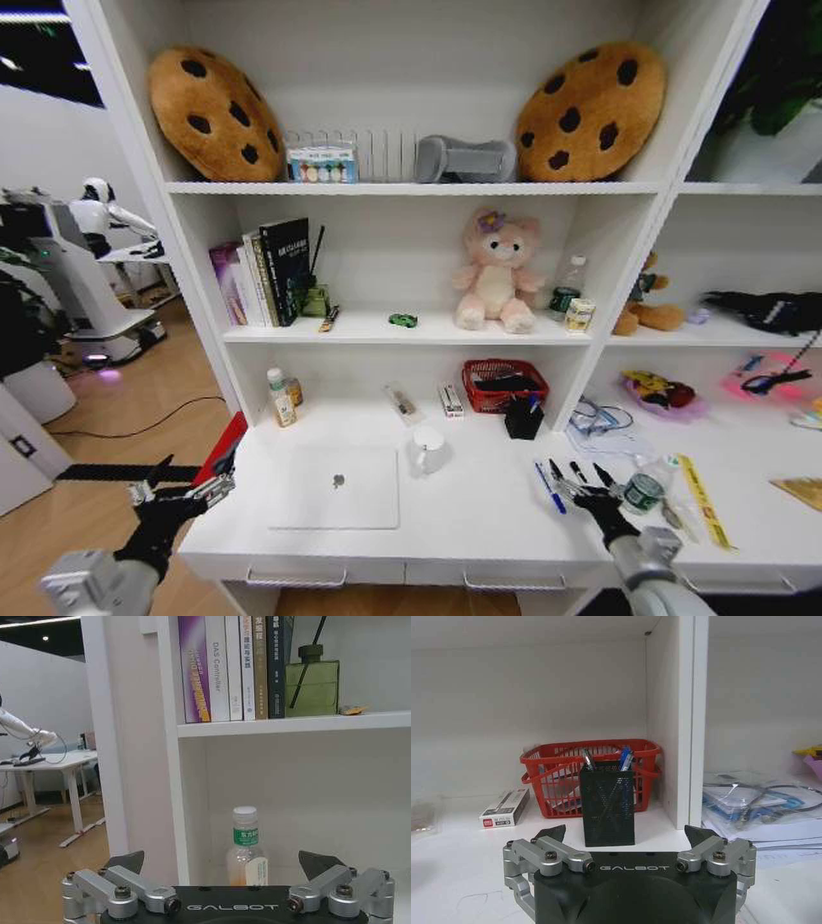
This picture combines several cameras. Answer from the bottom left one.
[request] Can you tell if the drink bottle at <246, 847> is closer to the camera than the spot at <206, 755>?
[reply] Yes
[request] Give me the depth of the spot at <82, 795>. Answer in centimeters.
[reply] 465.3 cm
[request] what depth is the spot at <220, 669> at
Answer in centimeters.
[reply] 53.3 cm
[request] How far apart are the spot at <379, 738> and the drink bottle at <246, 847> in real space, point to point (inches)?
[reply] 14.9 in
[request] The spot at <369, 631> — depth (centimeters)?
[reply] 65.1 cm
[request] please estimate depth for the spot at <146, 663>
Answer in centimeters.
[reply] 73.9 cm
